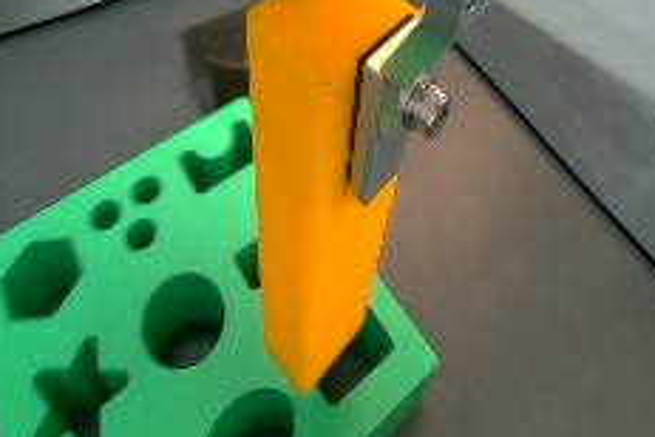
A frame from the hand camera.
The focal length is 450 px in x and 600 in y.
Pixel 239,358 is 5.0 centimeters above the table.
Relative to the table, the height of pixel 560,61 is 4.1 centimeters.
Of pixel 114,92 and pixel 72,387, pixel 114,92 is lower.
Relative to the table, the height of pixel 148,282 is 5.0 centimeters.
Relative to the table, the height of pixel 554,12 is 26.1 centimeters.
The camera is 30.0 centimeters above the table.
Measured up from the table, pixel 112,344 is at 5.0 centimeters.
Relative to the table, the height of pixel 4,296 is 4.7 centimeters.
